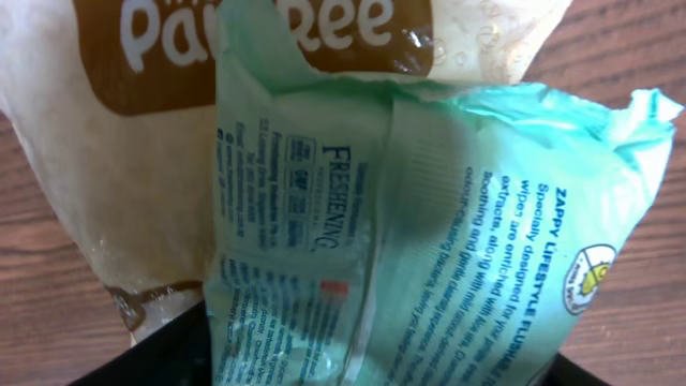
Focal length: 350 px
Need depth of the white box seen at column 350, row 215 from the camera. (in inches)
I don't see the white box anywhere in the frame.
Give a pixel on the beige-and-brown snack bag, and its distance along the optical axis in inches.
column 118, row 171, 3.9 inches
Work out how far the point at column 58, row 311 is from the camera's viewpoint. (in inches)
It's roughly 5.5 inches from the lens.
